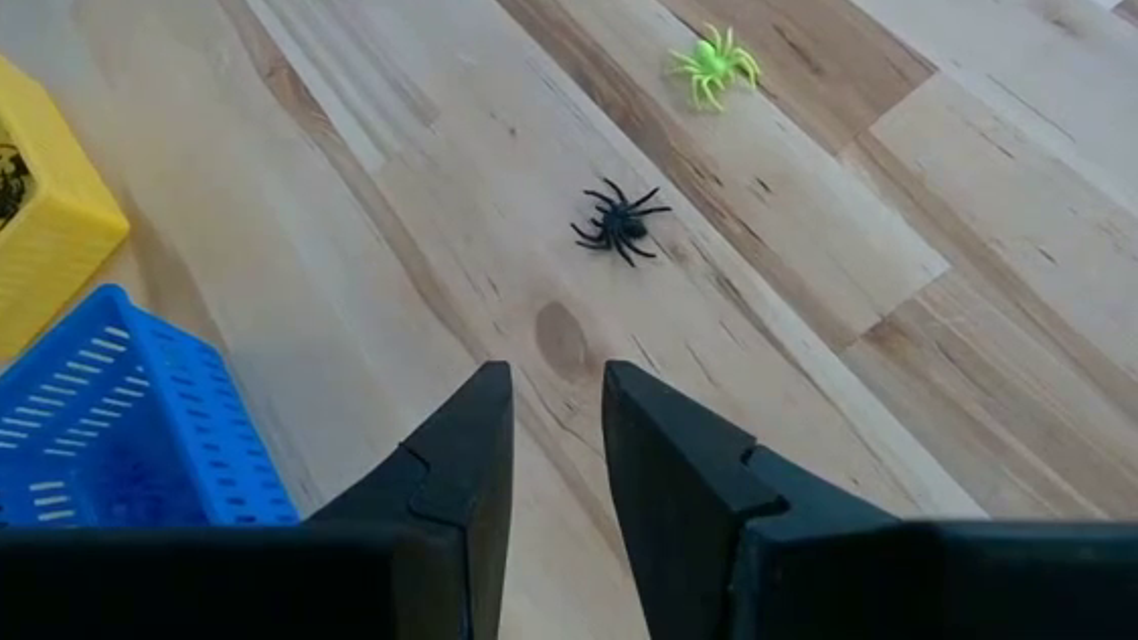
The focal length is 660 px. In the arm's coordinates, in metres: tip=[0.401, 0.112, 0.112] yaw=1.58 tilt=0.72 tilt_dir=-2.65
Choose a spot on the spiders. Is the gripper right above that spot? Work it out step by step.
Spiders: pixel (618, 221)
Spot straight below the gripper: (670, 421)
Error right in the picture ≈ -0.013 m
Error up in the picture ≈ 0.069 m
Picture right, in the arm's axes = (cos(yaw), sin(yaw)) = (cos(1.58), sin(1.58)) = (-0.009, 1.000)
Picture up, in the arm's axes = (-sin(yaw), cos(yaw)) = (-1.000, -0.009)
Move = error right × picture right + error up × picture up = -0.013 × (-0.009, 1.000) + 0.069 × (-1.000, -0.009) = (-0.069, -0.014) m
Goal = tip + move = (0.401, 0.112) + (-0.069, -0.014) = (0.332, 0.098) m
Distance to move = √((-0.069)² + (-0.014)²) = 0.070 m
Lined up (within 0.02 m)? 0.070 ≥ 0.02, so no
